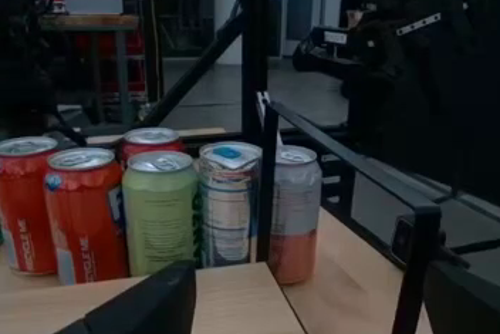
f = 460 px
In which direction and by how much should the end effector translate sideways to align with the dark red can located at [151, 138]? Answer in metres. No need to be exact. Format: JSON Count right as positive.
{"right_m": -0.13}

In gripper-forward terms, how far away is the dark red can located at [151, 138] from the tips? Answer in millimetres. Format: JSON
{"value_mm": 356}

